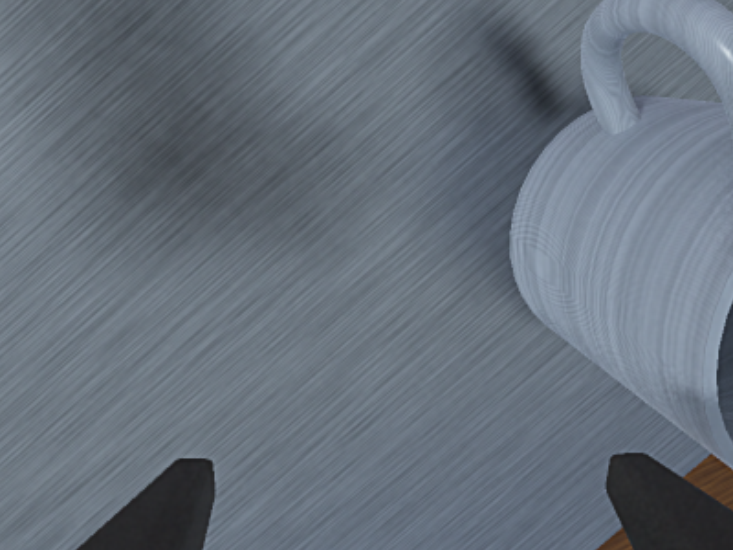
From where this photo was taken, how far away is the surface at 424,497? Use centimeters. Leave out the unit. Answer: 23.7
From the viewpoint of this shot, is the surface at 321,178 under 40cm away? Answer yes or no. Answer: yes
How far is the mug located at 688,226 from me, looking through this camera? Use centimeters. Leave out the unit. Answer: 14.4
